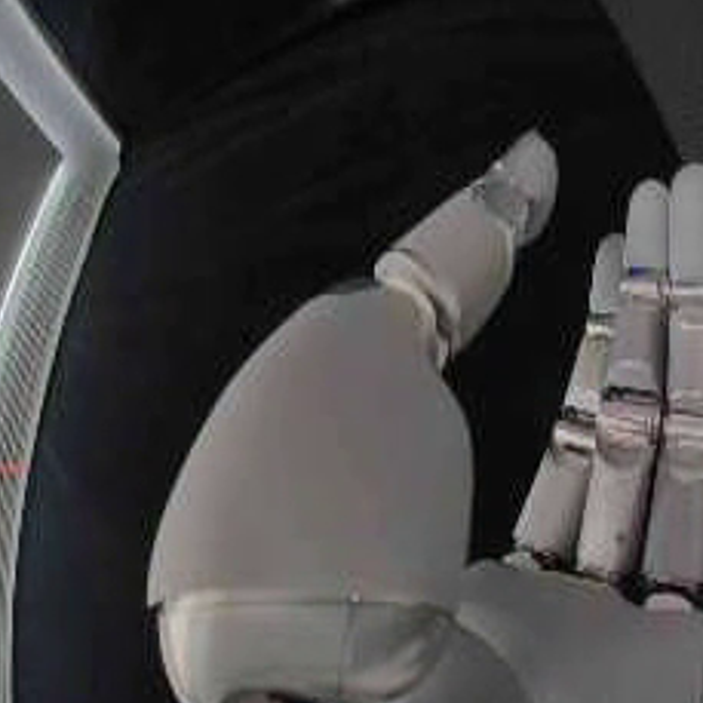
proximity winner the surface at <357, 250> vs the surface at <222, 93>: the surface at <357, 250>
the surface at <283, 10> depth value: 1149 mm
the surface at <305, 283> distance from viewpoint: 903 mm
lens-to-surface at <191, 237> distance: 1144 mm
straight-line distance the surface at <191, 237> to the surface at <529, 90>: 940 mm
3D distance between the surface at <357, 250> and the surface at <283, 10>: 767 mm
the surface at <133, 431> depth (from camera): 993 mm
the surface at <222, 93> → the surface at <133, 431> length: 940 mm
